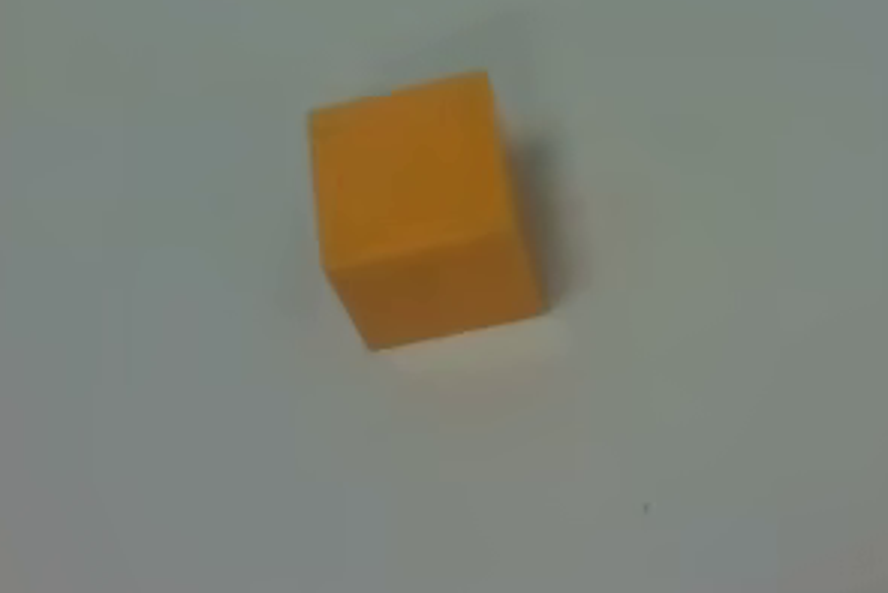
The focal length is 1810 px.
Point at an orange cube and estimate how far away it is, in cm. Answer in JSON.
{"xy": [422, 206], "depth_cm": 32.3}
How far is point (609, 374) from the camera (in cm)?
33.2
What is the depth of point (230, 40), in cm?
39.7
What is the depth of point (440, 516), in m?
0.32
